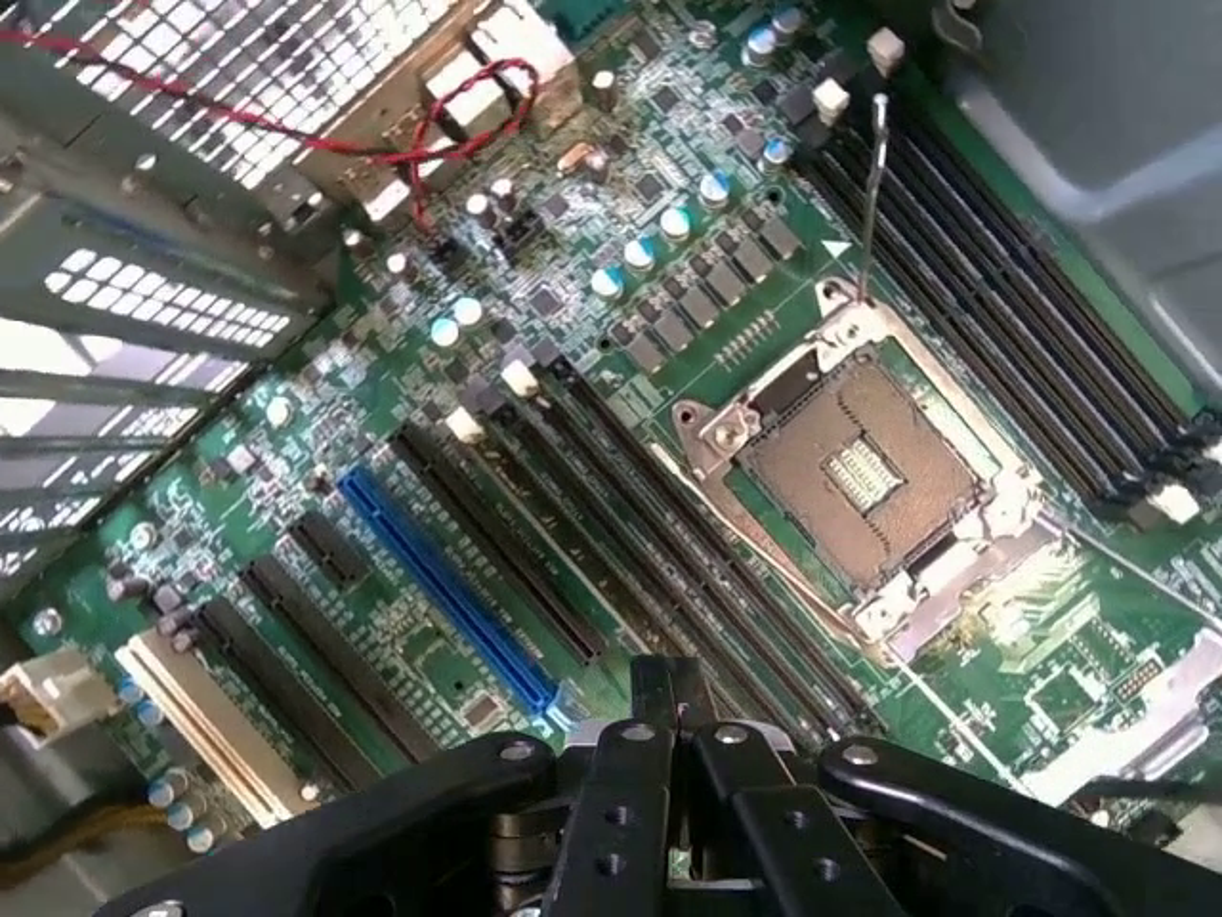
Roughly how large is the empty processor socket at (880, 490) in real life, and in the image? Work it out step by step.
Real size ≈ 5.7 cm
Edge pixels: (801, 401), (930, 545)
Apparent size = √((930 − 801)² + (545 − 401)²) = 193 px
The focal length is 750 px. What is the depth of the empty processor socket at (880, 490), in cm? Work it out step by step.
Distance from the camera = focal length × real size / apparent size = 750 × 5.7 / 193 = 22.2 cm
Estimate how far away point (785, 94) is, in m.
0.222
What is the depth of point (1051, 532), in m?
0.208
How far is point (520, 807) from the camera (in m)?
0.099
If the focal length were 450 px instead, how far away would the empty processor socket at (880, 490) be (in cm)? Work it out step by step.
Distance from the camera = focal length × real size / apparent size = 450 × 5.7 / 193 = 13.3 cm
